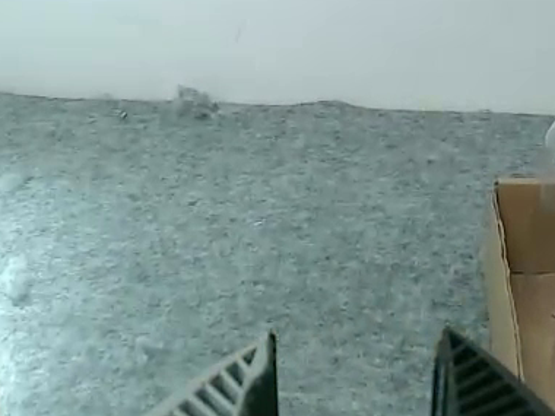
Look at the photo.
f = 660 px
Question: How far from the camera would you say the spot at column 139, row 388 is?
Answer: approx. 28.2 centimeters

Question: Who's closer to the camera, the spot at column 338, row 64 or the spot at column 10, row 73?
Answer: the spot at column 338, row 64

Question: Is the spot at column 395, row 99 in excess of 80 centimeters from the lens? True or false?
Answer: false

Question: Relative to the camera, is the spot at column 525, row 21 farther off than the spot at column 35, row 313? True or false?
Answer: true

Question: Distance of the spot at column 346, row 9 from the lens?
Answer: approx. 44.4 centimeters

